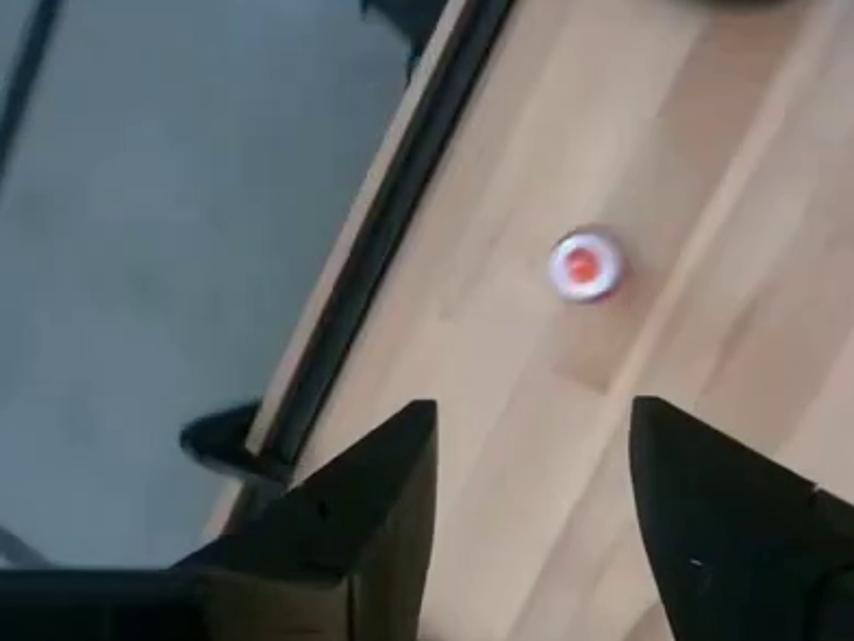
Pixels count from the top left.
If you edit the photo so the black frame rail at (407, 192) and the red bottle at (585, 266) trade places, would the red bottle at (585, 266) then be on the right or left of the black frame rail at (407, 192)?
left
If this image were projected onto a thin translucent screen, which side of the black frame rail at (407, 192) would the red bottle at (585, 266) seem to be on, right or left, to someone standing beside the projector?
right
